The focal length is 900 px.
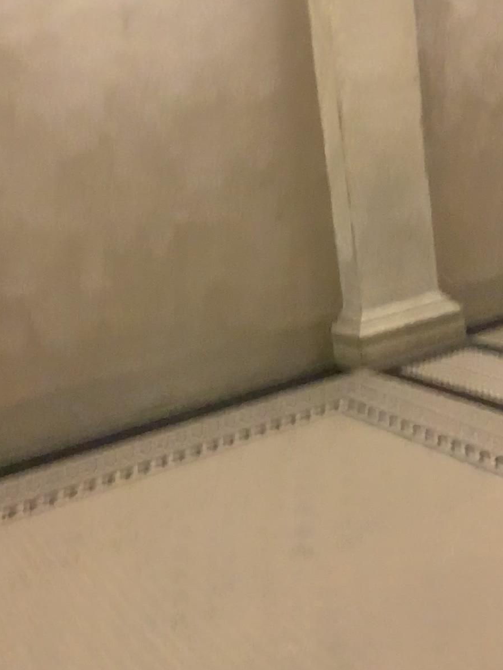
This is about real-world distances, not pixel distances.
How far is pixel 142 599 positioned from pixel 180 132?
7.93 feet

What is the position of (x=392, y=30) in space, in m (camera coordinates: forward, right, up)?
(4.58, 0.74, 1.59)

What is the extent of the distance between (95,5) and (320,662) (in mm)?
3032

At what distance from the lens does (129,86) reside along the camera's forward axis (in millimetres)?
4170

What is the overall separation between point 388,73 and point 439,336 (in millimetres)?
1444

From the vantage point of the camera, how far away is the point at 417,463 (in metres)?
3.36

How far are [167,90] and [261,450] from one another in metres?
1.80

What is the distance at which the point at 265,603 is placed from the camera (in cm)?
255

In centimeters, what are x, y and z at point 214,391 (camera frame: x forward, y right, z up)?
(466, -19, -29)

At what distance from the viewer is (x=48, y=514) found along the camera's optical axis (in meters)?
3.35

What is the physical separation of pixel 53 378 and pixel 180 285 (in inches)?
30.1

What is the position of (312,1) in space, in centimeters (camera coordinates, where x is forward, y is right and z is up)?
(444, 31, 169)

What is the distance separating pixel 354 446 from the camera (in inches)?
142

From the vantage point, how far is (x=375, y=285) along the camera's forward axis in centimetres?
489

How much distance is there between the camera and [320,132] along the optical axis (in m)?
4.65

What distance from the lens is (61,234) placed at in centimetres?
414

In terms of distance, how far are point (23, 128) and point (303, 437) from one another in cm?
184

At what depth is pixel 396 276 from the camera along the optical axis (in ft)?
16.1
